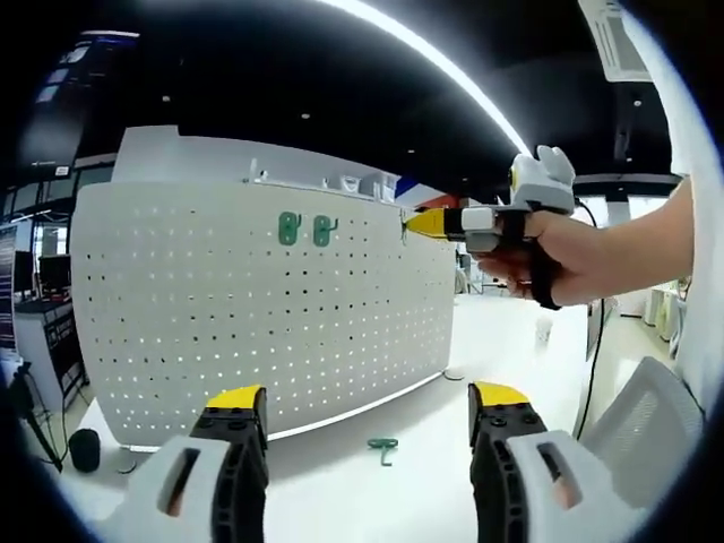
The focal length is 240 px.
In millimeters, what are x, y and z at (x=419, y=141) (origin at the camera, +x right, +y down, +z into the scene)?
(741, -1853, 2878)

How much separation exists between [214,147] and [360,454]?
3118mm

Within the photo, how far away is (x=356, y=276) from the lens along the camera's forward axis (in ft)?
1.22

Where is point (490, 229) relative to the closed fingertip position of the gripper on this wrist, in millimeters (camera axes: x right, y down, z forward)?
(116, -93, 69)

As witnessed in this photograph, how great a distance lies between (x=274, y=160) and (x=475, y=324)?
2842 millimetres

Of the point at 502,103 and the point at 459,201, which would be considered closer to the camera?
the point at 502,103

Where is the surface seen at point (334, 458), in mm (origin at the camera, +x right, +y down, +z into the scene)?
(-44, 257, 263)

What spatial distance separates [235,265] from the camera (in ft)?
0.86

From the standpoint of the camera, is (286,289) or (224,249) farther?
(286,289)

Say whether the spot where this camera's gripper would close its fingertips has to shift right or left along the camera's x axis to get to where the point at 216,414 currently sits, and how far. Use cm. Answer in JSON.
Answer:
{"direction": "left", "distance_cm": 5.3}

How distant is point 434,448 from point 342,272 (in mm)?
307

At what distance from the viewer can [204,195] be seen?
22.8 cm

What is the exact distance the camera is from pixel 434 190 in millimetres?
4550

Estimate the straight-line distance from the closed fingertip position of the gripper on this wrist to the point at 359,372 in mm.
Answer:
286

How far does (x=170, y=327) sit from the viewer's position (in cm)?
21.0

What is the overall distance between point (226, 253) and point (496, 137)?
368.7cm

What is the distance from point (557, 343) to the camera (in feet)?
2.08

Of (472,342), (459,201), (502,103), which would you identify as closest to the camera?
(472,342)

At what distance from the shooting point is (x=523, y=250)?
0.22 m

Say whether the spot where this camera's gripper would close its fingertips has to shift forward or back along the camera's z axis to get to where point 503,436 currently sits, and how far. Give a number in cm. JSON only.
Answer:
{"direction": "back", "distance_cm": 6.6}

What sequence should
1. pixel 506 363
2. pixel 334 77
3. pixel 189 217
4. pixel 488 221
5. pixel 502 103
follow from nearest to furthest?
1. pixel 488 221
2. pixel 189 217
3. pixel 506 363
4. pixel 334 77
5. pixel 502 103

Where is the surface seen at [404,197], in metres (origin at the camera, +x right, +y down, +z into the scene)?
(0.687, -1.389, 4.030)

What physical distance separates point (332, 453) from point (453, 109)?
3.09 metres

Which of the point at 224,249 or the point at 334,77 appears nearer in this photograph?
the point at 224,249

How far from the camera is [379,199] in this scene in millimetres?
2811

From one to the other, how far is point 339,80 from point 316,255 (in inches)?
91.96

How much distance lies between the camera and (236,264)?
0.26m
